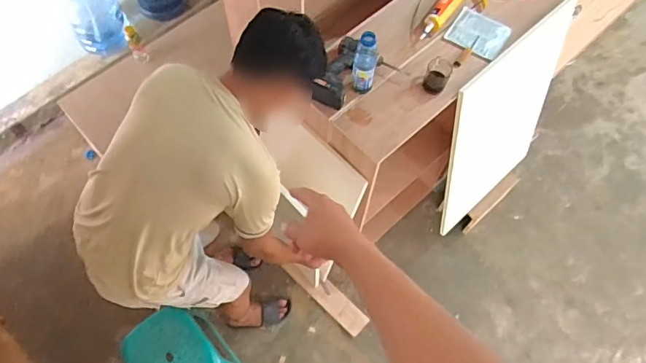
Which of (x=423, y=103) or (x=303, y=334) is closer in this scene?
(x=423, y=103)

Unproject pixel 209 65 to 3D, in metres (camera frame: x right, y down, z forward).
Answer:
(-0.605, -0.621, 2.638)

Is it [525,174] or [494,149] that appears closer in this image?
[494,149]

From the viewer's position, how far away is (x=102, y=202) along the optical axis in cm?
123.3

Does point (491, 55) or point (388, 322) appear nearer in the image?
point (388, 322)

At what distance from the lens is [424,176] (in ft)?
8.594

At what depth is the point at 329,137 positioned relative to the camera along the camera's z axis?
1598 mm

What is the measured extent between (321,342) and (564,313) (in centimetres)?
124.9

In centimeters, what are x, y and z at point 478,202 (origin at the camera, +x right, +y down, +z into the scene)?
(78.9, 10.5, 250.3)

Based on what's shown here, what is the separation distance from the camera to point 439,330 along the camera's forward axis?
395 millimetres

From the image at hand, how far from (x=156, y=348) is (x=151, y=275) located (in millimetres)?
651

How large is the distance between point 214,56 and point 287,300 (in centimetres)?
132.6

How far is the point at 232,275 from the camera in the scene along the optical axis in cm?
169.2

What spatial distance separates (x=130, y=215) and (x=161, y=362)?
2.823 feet

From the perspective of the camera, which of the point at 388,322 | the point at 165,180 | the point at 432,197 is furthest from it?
the point at 432,197

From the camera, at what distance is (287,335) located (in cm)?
242.9

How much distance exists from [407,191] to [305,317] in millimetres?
862

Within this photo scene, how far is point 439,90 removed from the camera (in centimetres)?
155.9

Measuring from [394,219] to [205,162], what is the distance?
174.7cm

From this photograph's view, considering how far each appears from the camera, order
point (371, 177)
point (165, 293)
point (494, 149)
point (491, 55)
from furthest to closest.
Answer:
point (494, 149) > point (491, 55) > point (371, 177) > point (165, 293)

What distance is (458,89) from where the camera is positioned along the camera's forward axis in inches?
61.37

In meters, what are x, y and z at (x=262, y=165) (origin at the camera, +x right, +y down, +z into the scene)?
(-0.146, -0.038, 1.203)

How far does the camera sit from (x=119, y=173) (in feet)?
3.900
